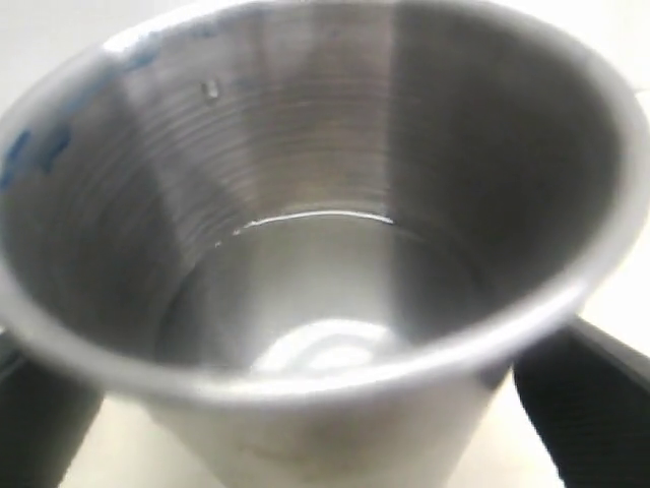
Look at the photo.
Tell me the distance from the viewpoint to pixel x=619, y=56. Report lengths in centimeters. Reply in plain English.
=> The distance between the lens and pixel x=619, y=56 is 28.1 centimeters.
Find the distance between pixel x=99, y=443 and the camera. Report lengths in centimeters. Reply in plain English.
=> Measured from the camera, pixel x=99, y=443 is 16.9 centimeters away.
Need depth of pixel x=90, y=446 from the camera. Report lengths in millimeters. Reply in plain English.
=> The camera sees pixel x=90, y=446 at a depth of 168 millimeters.
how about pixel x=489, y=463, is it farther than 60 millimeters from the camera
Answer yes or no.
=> yes
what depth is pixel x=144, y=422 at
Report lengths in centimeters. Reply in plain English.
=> Relative to the camera, pixel x=144, y=422 sits at a depth of 17.3 centimeters.
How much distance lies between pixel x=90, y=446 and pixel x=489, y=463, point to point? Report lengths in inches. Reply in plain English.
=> The direct distance between pixel x=90, y=446 and pixel x=489, y=463 works out to 5.0 inches.
